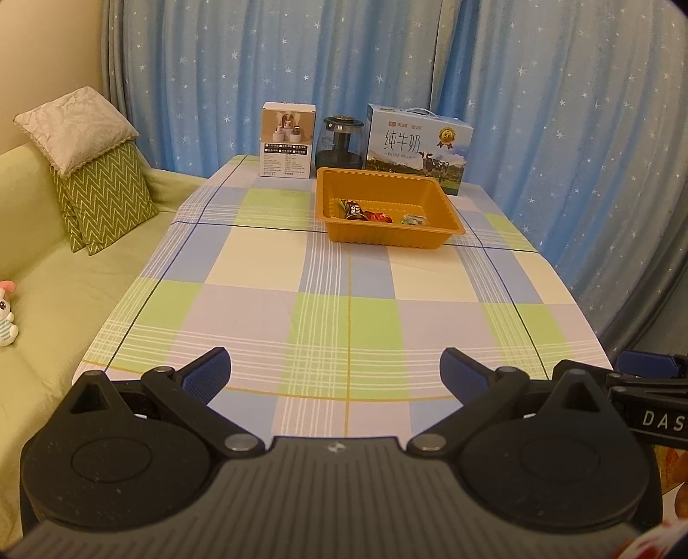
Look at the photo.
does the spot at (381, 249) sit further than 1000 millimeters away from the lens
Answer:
no
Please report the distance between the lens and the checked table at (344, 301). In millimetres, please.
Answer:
470
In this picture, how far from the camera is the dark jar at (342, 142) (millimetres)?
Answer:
783
